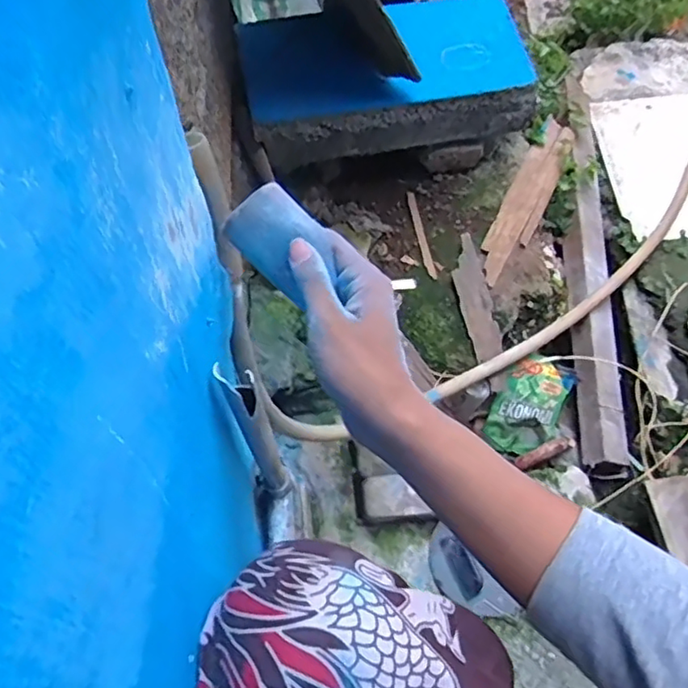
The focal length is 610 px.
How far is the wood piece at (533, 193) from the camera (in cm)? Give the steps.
Endpoints: (563, 126), (487, 284)
Real span ≈ 26.3 cm
Apparent span = √((563 − 487)² + (284 − 126)²) = 175 px
Distance = focal length × real span ÷ apparent span = 610 × 26.3 ÷ 175 = 91.7 cm
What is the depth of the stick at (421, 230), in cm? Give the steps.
Endpoints: (408, 191), (434, 279)
Real span ≈ 13.5 cm
Apparent span = √((434 − 408)² + (279 − 191)²) = 92 px
Distance = focal length × real span ÷ apparent span = 610 × 13.5 ÷ 92 = 89.5 cm
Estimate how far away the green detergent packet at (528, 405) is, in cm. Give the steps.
Endpoints: (553, 362), (506, 455)
Real span ≈ 14.8 cm
Apparent span = √((553 − 506)² + (455 − 362)²) = 104 px
Distance = focal length × real span ÷ apparent span = 610 × 14.8 ÷ 104 = 86.8 cm
